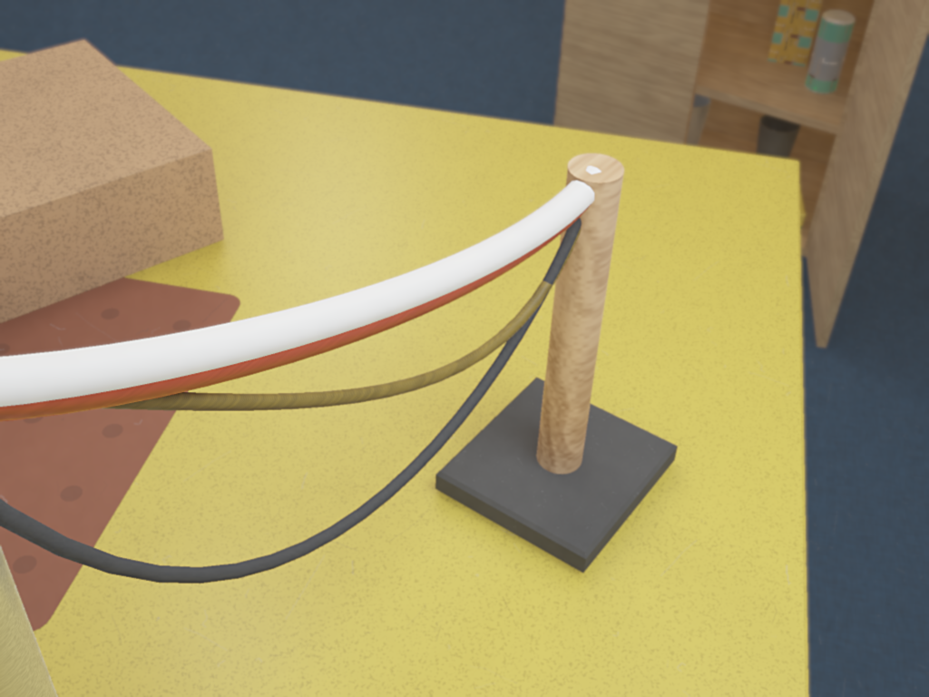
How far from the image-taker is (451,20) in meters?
2.707

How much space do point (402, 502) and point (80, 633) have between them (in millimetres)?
166

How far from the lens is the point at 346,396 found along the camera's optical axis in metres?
0.360

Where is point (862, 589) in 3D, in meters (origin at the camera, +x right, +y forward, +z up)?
(0.514, 1.403, -0.311)

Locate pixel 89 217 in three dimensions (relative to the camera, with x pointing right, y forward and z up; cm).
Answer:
(-22.9, 66.2, 8.0)

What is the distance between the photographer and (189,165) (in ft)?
2.255

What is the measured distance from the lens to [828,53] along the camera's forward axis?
183.7 centimetres

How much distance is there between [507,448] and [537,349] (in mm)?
103

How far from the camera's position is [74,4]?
2.710m

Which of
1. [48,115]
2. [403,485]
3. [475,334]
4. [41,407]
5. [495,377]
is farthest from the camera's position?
[48,115]

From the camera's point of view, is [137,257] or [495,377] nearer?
[495,377]

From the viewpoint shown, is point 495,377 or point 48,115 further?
point 48,115

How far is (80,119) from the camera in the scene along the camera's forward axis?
0.713 meters

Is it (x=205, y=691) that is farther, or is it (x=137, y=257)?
(x=137, y=257)

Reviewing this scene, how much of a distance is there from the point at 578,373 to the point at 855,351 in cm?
138.2

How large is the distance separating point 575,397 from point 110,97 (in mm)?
410

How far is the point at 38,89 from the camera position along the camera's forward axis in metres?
0.743

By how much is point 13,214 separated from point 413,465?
33.7 centimetres

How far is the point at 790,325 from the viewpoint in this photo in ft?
2.251

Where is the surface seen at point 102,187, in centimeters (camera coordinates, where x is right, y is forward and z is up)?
(-21.9, 65.6, 9.7)

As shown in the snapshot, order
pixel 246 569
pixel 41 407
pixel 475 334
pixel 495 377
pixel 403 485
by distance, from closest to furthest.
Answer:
pixel 41 407 → pixel 246 569 → pixel 403 485 → pixel 495 377 → pixel 475 334

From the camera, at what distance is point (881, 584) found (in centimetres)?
141.1

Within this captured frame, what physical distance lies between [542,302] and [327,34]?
2309 mm
